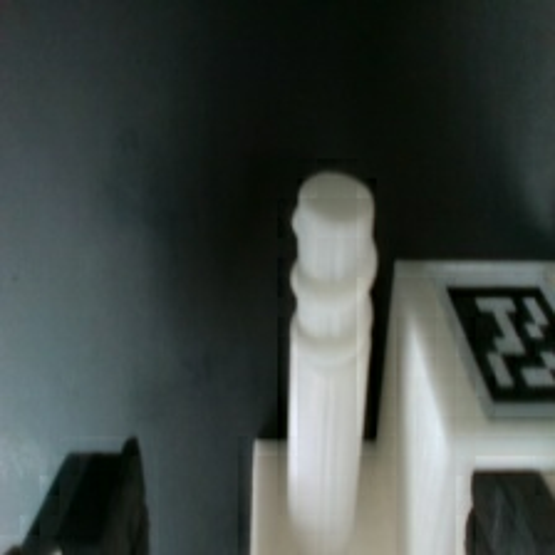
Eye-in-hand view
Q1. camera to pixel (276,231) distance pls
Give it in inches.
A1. 3.1

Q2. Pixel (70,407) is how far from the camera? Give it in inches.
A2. 3.5

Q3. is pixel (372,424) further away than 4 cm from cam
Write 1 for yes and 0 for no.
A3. 1

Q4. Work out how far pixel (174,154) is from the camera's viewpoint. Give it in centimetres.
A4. 7.5

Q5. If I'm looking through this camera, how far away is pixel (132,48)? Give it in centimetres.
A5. 7.0

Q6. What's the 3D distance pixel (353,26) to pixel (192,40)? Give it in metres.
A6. 0.028

